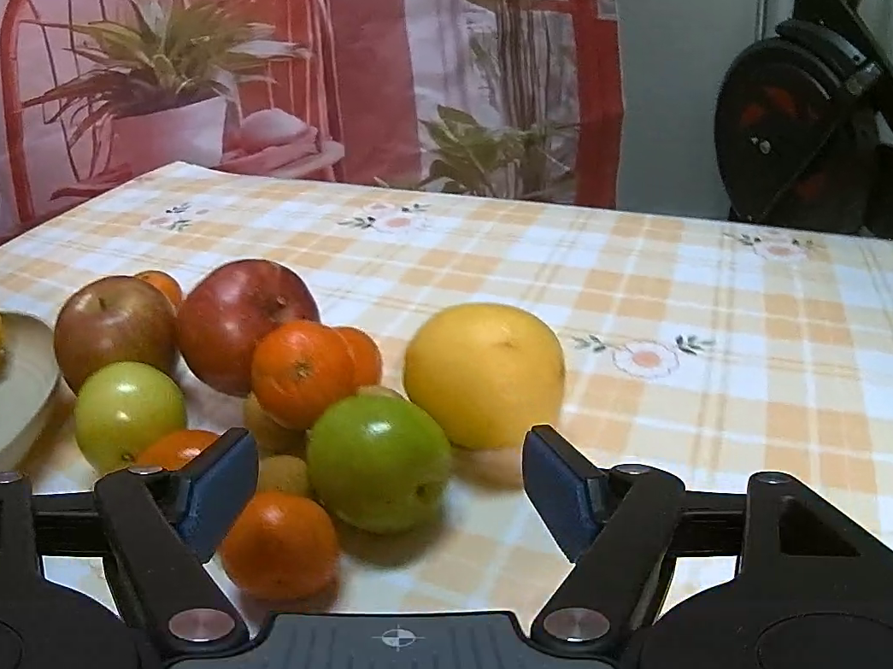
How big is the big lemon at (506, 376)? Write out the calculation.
Real size ≈ 5.8 cm
Endpoints: (403, 376), (565, 376)
Apparent size = 565 - 403 = 162 px
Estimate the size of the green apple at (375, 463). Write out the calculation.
Real size ≈ 4.7 cm
Endpoints: (308, 463), (451, 463)
Apparent size = 451 - 308 = 143 px
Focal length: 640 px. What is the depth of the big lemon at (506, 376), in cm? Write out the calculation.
Depth = focal length × real size / apparent size = 640 × 5.8 / 162 = 22.9 cm
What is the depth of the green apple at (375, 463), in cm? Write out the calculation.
Depth = focal length × real size / apparent size = 640 × 4.7 / 143 = 21.0 cm
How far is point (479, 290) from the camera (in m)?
0.35
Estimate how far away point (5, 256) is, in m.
0.50
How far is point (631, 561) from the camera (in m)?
0.07
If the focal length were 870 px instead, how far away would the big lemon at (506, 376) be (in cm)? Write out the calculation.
Depth = focal length × real size / apparent size = 870 × 5.8 / 162 = 31.1 cm
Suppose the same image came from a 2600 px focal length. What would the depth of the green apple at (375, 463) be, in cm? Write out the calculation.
Depth = focal length × real size / apparent size = 2600 × 4.7 / 143 = 85.5 cm
